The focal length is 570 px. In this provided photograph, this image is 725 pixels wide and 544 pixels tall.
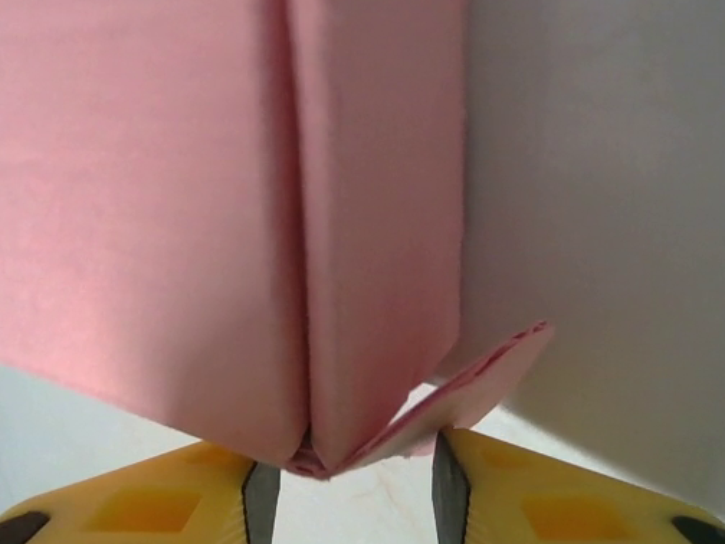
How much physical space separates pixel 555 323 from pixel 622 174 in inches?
1.01

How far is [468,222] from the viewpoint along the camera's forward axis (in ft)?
0.307

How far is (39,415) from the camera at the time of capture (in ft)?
0.664

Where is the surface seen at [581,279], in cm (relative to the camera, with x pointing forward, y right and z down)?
(8.7, 3.3, 0.1)

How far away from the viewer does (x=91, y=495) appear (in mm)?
67

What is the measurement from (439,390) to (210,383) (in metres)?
0.033

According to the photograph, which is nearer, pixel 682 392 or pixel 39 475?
pixel 682 392

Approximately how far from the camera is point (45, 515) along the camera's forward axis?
0.063m

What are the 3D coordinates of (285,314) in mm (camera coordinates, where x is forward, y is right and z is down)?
(64, -9, 5)

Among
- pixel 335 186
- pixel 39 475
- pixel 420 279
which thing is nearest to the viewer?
pixel 335 186

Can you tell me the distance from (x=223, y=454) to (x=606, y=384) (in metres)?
0.060

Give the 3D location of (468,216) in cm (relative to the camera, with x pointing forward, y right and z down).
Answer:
(9.3, 1.7, -0.9)

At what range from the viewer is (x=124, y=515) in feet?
0.227

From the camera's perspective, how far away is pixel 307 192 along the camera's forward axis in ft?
0.198

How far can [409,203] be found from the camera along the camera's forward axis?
74 mm

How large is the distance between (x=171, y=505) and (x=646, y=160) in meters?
0.077

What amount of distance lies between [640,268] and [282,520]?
0.109m

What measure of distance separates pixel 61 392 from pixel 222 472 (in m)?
0.141

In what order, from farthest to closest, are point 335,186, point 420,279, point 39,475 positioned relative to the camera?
point 39,475
point 420,279
point 335,186

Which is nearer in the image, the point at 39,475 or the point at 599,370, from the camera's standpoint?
the point at 599,370

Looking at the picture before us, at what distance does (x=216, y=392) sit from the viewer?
0.235 feet

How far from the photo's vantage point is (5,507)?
0.826 ft

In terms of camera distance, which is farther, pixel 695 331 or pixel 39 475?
pixel 39 475
